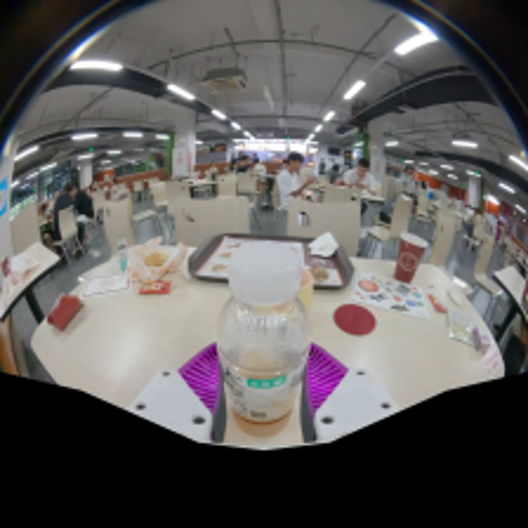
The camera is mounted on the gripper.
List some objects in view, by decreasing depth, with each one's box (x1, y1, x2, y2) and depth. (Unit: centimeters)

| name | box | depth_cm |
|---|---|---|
| beige chair | [217, 177, 238, 198] | 351.4 |
| beige chair | [323, 186, 356, 203] | 172.4 |
| beige chair | [363, 196, 412, 257] | 163.1 |
| beige chair | [104, 198, 134, 255] | 109.3 |
| beige chair | [174, 196, 250, 248] | 88.0 |
| beige chair | [288, 198, 361, 257] | 86.3 |
| crumpled white napkin | [309, 233, 339, 257] | 61.9 |
| brown serving tray | [189, 233, 354, 290] | 54.3 |
| food in paper wrapper | [127, 238, 186, 285] | 47.1 |
| colorful printed paper sheet | [351, 271, 429, 318] | 45.9 |
| red paper cup | [394, 233, 429, 283] | 43.1 |
| red sauce packet | [139, 280, 172, 295] | 42.8 |
| round red coaster | [335, 304, 377, 335] | 36.5 |

